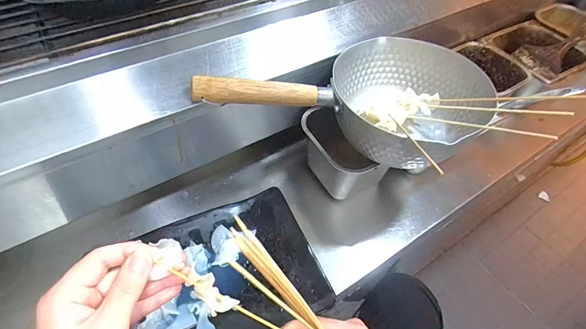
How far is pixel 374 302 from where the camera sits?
68.3cm

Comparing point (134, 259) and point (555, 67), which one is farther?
point (555, 67)

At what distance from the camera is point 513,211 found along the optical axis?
1347 millimetres

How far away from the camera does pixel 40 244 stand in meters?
0.440

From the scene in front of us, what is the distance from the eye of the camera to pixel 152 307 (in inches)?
11.24

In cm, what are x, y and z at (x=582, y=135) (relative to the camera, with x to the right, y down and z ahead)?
(114.9, -11.4, 130.3)

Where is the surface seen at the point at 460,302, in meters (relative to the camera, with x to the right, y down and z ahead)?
(0.599, 0.493, 1.170)

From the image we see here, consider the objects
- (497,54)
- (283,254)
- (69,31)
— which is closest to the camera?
(69,31)

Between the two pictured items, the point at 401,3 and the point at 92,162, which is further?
the point at 401,3

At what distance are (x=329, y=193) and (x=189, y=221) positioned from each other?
213 millimetres

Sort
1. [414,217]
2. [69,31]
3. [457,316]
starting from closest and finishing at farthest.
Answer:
1. [69,31]
2. [414,217]
3. [457,316]

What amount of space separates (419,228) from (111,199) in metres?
0.451

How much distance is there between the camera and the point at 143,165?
0.485 meters

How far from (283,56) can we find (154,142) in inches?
8.97

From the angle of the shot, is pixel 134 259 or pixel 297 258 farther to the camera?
pixel 297 258

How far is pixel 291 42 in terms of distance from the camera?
1.534ft

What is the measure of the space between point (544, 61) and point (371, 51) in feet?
1.385

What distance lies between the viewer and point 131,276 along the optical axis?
9.96 inches

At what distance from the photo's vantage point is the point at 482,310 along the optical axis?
3.821 ft

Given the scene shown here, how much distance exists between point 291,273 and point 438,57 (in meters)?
0.360

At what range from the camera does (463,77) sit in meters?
0.447

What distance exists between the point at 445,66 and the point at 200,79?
336mm

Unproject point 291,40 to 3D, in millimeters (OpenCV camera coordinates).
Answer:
(-2, -178, 469)
